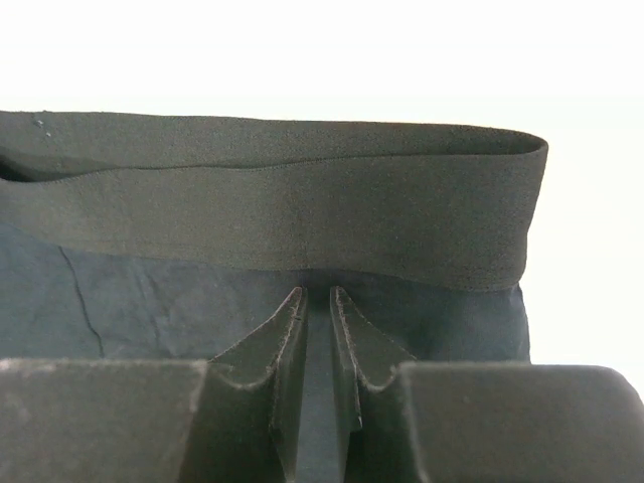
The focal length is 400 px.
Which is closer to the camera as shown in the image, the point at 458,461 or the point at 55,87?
the point at 458,461

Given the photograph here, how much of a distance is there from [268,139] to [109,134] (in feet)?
0.214

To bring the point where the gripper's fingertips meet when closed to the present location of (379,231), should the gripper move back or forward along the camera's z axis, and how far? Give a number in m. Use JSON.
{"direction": "back", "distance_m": 0.018}

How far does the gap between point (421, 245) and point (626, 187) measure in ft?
0.186

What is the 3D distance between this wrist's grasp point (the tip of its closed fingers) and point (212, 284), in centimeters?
4.6

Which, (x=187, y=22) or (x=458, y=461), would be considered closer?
(x=458, y=461)

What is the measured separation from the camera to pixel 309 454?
170mm

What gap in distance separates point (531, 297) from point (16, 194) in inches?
8.22

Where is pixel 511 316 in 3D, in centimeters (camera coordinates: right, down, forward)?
(6.3, 2.3, 13.0)

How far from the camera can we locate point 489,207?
11.5cm

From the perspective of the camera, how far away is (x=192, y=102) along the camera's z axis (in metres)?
0.130

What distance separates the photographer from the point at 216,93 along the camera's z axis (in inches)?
4.95

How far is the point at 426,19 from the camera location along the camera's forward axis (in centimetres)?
9.9

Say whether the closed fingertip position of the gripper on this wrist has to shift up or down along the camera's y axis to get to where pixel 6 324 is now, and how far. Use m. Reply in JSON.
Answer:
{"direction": "down", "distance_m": 0.024}

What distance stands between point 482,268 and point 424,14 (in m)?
0.074

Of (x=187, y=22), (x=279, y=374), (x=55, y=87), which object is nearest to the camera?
(x=279, y=374)

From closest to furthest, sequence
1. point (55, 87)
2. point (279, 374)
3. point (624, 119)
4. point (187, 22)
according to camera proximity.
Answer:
point (279, 374), point (624, 119), point (187, 22), point (55, 87)

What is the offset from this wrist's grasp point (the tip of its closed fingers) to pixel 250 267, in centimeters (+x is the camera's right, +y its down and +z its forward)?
(-2.6, -1.1, 0.3)

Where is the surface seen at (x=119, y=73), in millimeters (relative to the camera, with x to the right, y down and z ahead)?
(-69, -58, 133)

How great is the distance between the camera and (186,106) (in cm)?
13.1

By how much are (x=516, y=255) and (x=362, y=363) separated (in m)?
0.070

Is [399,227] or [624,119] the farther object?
[399,227]

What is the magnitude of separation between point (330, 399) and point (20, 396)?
0.454 feet

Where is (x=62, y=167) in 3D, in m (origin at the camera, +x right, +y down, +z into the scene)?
(-0.107, -0.032, 0.161)

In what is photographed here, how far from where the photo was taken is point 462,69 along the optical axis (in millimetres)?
102

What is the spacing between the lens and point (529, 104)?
0.331ft

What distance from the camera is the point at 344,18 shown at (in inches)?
4.11
